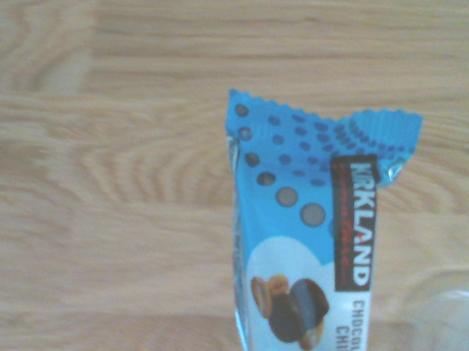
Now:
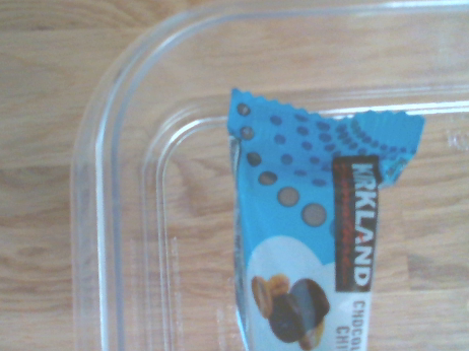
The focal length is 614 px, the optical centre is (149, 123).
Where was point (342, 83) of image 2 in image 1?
out of view
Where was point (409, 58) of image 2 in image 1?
out of view
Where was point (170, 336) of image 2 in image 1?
out of view
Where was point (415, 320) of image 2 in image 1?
out of view
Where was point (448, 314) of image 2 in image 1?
out of view
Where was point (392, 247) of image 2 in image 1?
out of view
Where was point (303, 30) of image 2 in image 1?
out of view
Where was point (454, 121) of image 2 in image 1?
out of view
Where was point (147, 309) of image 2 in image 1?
out of view
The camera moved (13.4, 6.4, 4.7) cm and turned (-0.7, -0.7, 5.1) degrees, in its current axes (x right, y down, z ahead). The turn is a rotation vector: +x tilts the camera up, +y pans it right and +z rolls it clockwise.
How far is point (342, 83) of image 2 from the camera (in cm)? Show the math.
In image 1: out of view, so can't triangulate
Estimated depth: about 23.3 cm
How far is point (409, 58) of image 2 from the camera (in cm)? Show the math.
In image 1: out of view, so can't triangulate
Estimated depth: about 23.4 cm
